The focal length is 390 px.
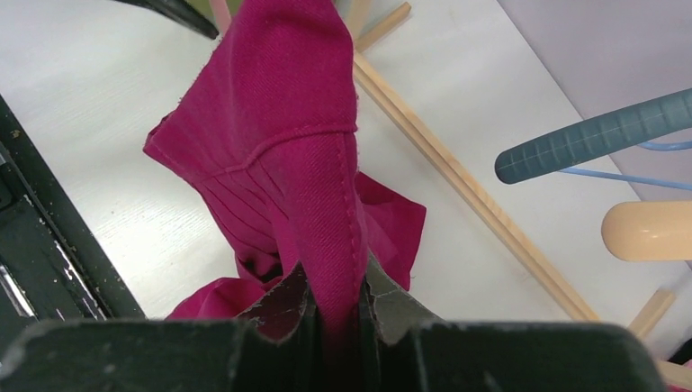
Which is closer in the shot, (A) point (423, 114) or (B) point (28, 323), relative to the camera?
(B) point (28, 323)

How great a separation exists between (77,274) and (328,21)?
20.55 inches

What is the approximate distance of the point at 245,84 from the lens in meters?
0.095

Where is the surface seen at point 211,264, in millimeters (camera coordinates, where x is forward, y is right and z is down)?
(502, -174, 89)

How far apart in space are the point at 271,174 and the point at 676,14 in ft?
1.906

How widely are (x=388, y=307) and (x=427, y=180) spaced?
50.2 centimetres

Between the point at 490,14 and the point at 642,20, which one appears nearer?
the point at 642,20

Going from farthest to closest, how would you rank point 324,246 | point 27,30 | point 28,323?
point 27,30, point 28,323, point 324,246

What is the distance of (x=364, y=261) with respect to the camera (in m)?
0.095

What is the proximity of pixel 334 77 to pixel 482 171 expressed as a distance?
0.538m

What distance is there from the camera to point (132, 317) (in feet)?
1.571

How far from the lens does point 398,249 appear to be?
53.6 cm

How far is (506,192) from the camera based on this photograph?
23.19 inches

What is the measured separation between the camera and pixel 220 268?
50.3cm

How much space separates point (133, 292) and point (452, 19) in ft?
2.015

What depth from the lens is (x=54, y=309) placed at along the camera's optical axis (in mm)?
460

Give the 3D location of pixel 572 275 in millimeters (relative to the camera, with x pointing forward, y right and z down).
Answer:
(582, 341, 120)

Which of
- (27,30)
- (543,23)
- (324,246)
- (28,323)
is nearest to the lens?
(324,246)

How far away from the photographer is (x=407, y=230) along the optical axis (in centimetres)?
54.3

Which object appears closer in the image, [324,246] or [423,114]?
[324,246]

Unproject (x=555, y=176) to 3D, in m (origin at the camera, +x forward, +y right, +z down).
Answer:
(0.608, 0.328, -0.031)

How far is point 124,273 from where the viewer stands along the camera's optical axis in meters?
0.483

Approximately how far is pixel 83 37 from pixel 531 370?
660 millimetres
